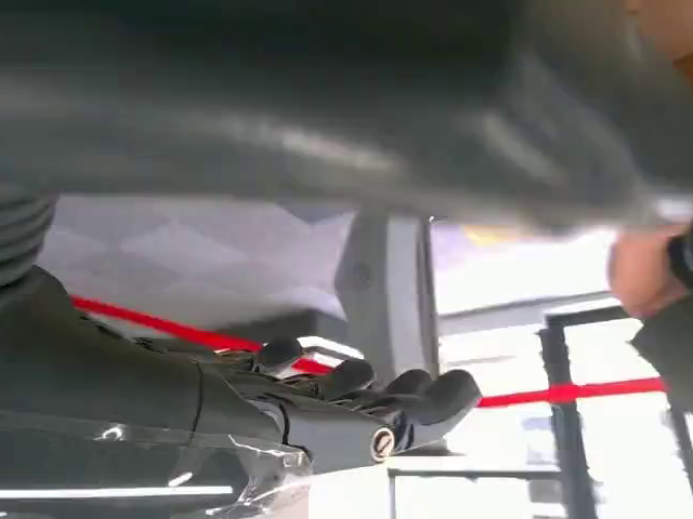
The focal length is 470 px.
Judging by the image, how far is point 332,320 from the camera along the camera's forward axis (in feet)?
11.179

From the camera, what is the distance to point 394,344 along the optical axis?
4.289 ft

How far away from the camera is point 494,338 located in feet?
11.673

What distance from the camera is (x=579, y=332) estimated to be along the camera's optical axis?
3.325m

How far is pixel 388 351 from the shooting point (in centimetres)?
129.9

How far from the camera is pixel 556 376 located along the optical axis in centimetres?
326.3

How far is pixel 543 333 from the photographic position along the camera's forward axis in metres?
3.407

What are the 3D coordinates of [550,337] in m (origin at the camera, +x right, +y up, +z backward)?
(1.484, -0.571, -3.370)

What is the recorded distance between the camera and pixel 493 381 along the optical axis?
3.521 metres

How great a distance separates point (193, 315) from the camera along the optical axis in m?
3.568
